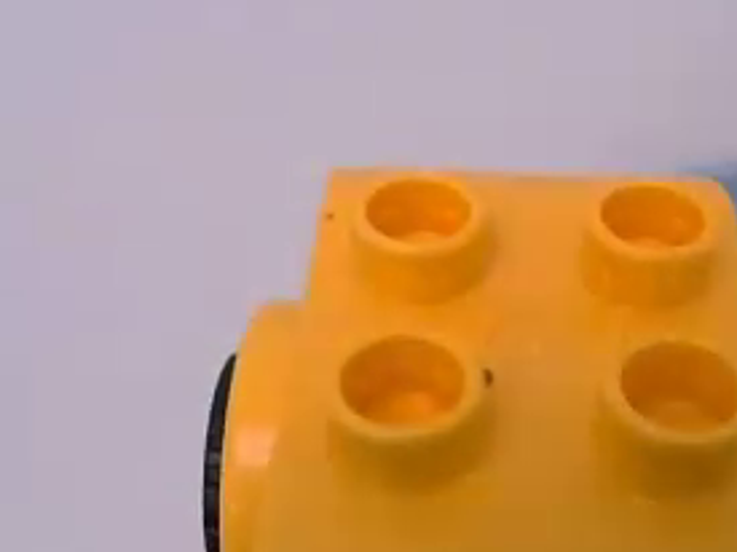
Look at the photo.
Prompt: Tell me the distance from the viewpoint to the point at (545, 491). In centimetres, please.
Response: The distance from the camera to the point at (545, 491) is 6.3 centimetres.

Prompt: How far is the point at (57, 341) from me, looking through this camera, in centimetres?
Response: Measured from the camera, the point at (57, 341) is 22.1 centimetres away.

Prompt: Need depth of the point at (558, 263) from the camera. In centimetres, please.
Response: From the lens, the point at (558, 263) is about 8.4 centimetres away.

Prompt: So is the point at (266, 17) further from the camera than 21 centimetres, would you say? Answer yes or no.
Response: yes

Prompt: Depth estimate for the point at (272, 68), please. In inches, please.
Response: From where the picture was taken, the point at (272, 68) is about 10.1 inches away.

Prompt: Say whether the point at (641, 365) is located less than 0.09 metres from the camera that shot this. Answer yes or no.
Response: yes

